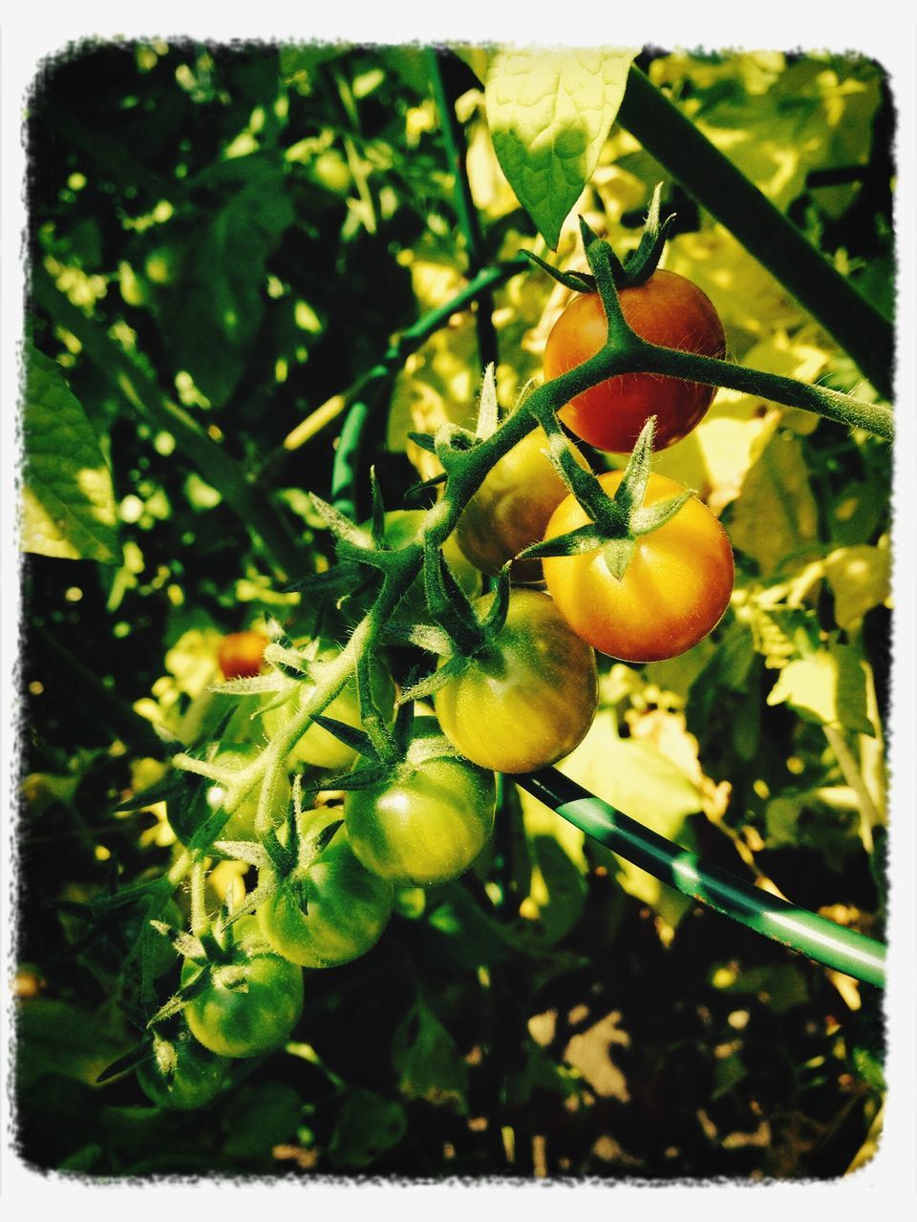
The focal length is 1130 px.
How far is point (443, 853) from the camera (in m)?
0.169
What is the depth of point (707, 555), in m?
0.159
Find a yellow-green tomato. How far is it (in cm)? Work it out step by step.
Pixel: (522, 689)
Opposite edges: (485, 768), (559, 611)
Apparent span = sqrt((559 - 485)**2 + (768 - 611)**2) = 174 px
Real span ~ 2.5 cm
Distance from the camera = focal length * real span / apparent span = 1130 * 2.5 / 174 = 16.2 cm
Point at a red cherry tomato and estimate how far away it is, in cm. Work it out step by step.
Pixel: (637, 392)
Opposite edges: (584, 440), (693, 284)
Apparent span = sqrt((693 - 584)**2 + (440 - 284)**2) = 190 px
Real span ~ 3.0 cm
Distance from the camera = focal length * real span / apparent span = 1130 * 3.0 / 190 = 17.8 cm
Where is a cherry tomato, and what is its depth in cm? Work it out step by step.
Pixel: (650, 581)
Opposite edges: (557, 601), (730, 559)
Apparent span = sqrt((730 - 557)**2 + (601 - 559)**2) = 178 px
Real span ~ 2.5 cm
Distance from the camera = focal length * real span / apparent span = 1130 * 2.5 / 178 = 15.9 cm
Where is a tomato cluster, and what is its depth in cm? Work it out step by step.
Pixel: (475, 693)
Opposite edges: (151, 1096), (719, 326)
Apparent span = sqrt((719 - 151)**2 + (1096 - 326)**2) = 957 px
Real span ~ 14.7 cm
Distance from the camera = focal length * real span / apparent span = 1130 * 14.7 / 957 = 17.4 cm
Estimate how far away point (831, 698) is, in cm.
24.9
